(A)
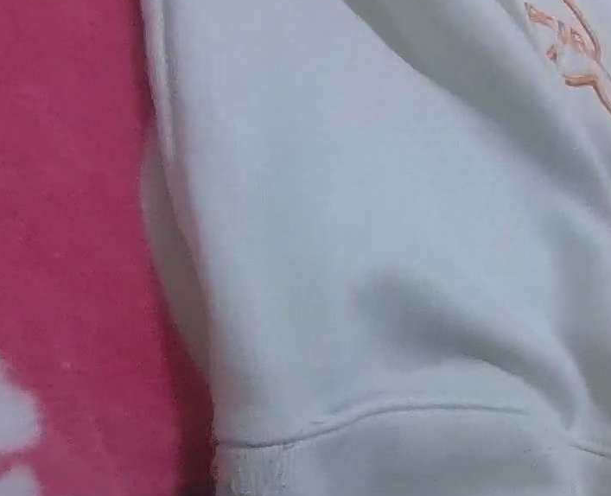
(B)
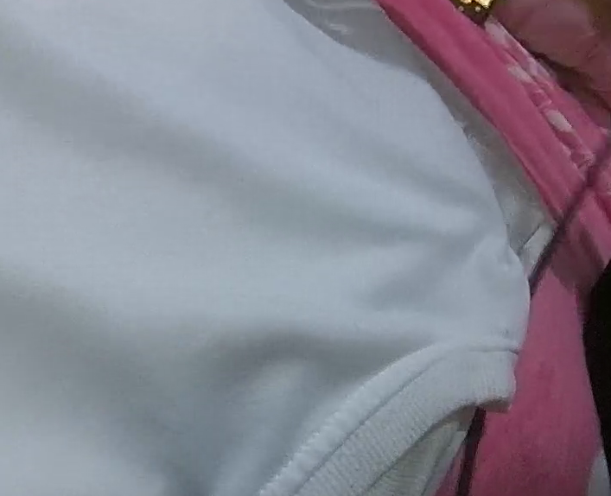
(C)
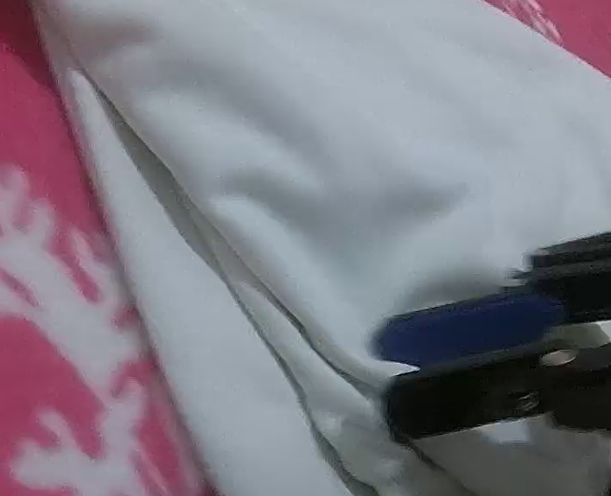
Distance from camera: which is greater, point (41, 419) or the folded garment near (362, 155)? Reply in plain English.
The folded garment near (362, 155).
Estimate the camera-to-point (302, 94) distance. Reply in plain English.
Close to 17.8 cm.
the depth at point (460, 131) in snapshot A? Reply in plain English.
Point (460, 131) in snapshot A sits about 20.8 cm away.
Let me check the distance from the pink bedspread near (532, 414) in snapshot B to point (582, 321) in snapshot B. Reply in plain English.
roughly 10.0 cm
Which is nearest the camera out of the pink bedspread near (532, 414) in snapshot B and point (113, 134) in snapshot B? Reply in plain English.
That would be point (113, 134) in snapshot B.
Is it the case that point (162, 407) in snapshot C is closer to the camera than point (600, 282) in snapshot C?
Yes.
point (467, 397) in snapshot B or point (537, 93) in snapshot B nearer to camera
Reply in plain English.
It's point (467, 397) in snapshot B.
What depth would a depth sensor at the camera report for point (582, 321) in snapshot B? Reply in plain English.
Roughly 31.6 cm.
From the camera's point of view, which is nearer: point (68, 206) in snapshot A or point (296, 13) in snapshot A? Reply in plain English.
Point (68, 206) in snapshot A is in front.
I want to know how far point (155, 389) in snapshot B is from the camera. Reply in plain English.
Its depth is about 13.6 cm.
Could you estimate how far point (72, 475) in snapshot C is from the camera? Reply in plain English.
About 11.5 cm from the camera.
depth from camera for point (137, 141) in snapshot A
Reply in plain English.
Point (137, 141) in snapshot A sits about 16.5 cm away.
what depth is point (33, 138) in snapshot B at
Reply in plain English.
It's roughly 15.6 cm from the lens.
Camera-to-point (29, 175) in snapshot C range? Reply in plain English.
Around 14.1 cm.
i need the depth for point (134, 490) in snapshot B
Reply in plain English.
About 12.3 cm from the camera.
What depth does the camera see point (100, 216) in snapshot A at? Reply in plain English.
Looks like 15.3 cm.
